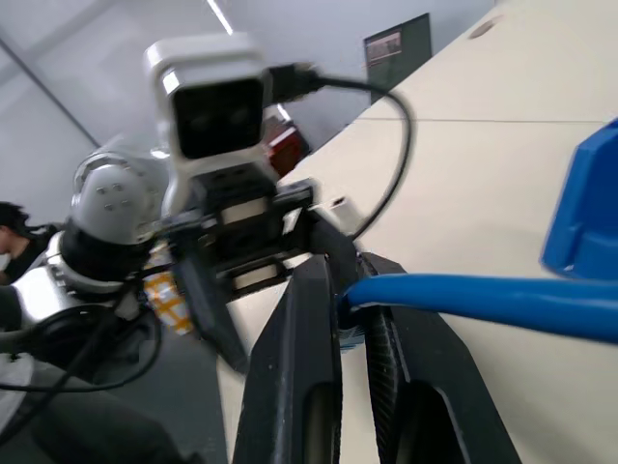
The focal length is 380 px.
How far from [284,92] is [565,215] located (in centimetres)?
15.1

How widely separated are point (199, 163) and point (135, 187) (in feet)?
0.288

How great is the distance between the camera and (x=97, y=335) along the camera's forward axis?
0.271 m

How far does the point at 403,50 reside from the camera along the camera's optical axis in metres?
1.078

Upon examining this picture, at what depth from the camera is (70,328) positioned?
0.890 feet

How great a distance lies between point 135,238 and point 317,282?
0.716 feet

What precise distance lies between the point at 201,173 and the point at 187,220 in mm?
23

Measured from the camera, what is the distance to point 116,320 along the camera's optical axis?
29.4 cm

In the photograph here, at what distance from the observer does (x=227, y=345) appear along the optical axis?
12.7 centimetres

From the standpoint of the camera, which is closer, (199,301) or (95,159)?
(199,301)

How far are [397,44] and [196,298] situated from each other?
3.695 ft

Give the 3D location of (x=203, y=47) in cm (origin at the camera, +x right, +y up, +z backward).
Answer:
(-3.9, 7.0, -14.5)

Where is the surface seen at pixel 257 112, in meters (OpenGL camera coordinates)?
(-0.020, 0.050, -0.160)

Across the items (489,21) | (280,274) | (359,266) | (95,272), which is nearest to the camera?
(359,266)

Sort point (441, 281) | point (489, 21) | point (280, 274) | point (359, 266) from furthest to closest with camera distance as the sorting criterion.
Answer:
point (489, 21)
point (280, 274)
point (359, 266)
point (441, 281)

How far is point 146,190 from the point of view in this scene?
240 millimetres

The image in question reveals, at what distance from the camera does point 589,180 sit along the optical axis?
0.177 meters

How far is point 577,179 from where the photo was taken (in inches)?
7.14

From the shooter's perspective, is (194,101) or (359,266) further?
(194,101)

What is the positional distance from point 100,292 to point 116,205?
0.257 ft

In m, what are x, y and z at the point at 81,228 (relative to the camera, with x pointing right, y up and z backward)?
(-0.149, 0.002, -0.253)

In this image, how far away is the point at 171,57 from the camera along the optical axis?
13.8 centimetres

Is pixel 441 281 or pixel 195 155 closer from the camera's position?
pixel 441 281
